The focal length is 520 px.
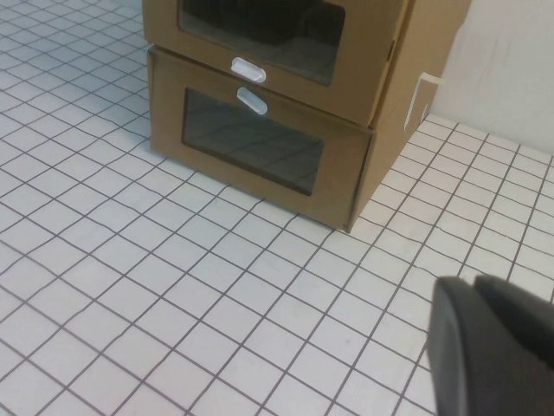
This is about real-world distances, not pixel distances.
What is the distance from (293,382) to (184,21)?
377 mm

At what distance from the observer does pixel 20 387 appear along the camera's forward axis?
434 mm

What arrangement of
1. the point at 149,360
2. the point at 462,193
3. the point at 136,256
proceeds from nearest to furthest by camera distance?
the point at 149,360 → the point at 136,256 → the point at 462,193

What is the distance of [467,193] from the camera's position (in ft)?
2.289

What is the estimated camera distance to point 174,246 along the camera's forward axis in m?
0.571

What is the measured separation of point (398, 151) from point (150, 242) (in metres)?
0.361

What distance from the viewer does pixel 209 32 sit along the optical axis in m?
0.543

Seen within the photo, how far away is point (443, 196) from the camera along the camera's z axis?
0.689 metres

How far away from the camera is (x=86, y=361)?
1.502ft

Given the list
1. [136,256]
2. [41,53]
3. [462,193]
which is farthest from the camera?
[41,53]

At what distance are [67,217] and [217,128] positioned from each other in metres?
0.198

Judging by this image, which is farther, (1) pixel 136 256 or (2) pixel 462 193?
(2) pixel 462 193

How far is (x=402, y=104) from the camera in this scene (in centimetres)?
59.2

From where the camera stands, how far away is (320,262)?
575mm

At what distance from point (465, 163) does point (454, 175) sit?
1.60 inches

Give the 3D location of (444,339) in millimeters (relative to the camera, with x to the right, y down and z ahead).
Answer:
(35, 25, 107)

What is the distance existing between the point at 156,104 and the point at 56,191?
15.7 cm

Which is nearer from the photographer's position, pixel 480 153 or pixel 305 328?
pixel 305 328

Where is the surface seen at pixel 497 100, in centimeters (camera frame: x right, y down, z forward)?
(34.6, -17.3, 80.2)

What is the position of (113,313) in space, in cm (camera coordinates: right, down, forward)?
(-14.8, 9.4, 49.8)

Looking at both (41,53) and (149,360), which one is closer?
(149,360)

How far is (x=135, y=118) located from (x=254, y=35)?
0.961 ft

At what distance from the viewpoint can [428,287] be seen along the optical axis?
22.20 inches
